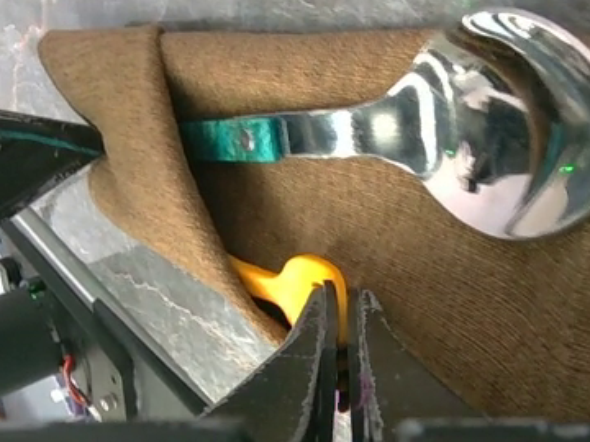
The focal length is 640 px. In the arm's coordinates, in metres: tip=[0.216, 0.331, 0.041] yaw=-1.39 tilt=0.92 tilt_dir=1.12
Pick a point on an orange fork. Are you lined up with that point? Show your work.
Orange fork: pixel (279, 277)
Going straight down, the gripper lands at: (428, 264)
Error right in the image ≈ -0.027 m
Error up in the image ≈ -0.003 m
Image right, in the arm's axes = (cos(yaw), sin(yaw)) = (cos(-1.39), sin(-1.39)) = (0.180, -0.984)
Image up, in the arm's axes = (-sin(yaw), cos(yaw)) = (0.984, 0.180)
Move = error right × image right + error up × image up = -0.027 × (0.180, -0.984) + (-0.003) × (0.984, 0.180) = (-0.008, 0.026) m
Goal = tip + move = (0.216, 0.331) + (-0.008, 0.026) = (0.208, 0.357) m
Distance to move = √((-0.008)² + 0.026²) = 0.027 m
Lined up (within 0.02 m)? 0.027 ≥ 0.02, so no
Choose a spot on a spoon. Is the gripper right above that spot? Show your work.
Spoon: pixel (521, 133)
Going straight down, the gripper lands at: (428, 264)
Error right in the image ≈ 0.042 m
Error up in the image ≈ 0.048 m
Image right, in the arm's axes = (cos(yaw), sin(yaw)) = (cos(-1.39), sin(-1.39)) = (0.180, -0.984)
Image up, in the arm's axes = (-sin(yaw), cos(yaw)) = (0.984, 0.180)
Move = error right × image right + error up × image up = 0.042 × (0.180, -0.984) + 0.048 × (0.984, 0.180) = (0.055, -0.033) m
Goal = tip + move = (0.216, 0.331) + (0.055, -0.033) = (0.271, 0.298) m
Distance to move = √(0.055² + (-0.033)²) = 0.064 m
Lined up (within 0.02 m)? 0.064 ≥ 0.02, so no
